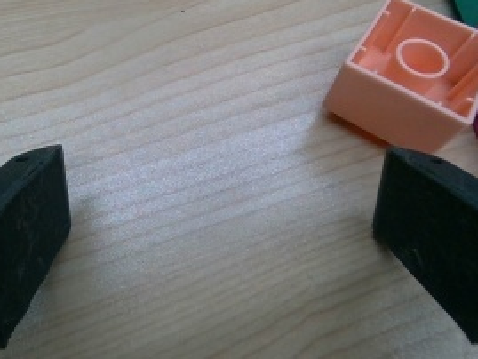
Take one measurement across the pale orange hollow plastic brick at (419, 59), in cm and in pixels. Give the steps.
Real size ≈ 3.7 cm
Edges: (385, 141), (439, 15)
Size in the image = √((439 - 385)² + (141 - 15)²) = 137 px
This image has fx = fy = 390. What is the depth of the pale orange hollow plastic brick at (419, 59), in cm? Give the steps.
Depth = focal length · real size / size in the image = 390 · 3.7 / 137 = 10.5 cm
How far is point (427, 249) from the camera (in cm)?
7.3
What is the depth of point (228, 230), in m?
0.101
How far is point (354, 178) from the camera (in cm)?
10.8
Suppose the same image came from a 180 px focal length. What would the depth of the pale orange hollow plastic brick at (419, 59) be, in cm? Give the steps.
Depth = focal length · real size / size in the image = 180 · 3.7 / 137 = 4.9 cm
